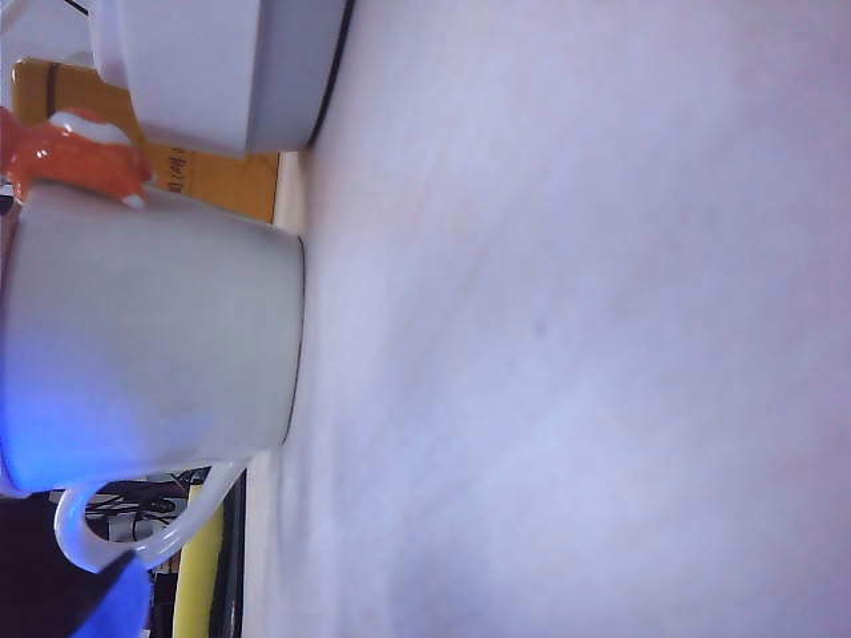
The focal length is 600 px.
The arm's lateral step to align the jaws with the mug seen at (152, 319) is seven centimetres to the left.
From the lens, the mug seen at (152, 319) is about seventeen centimetres away.
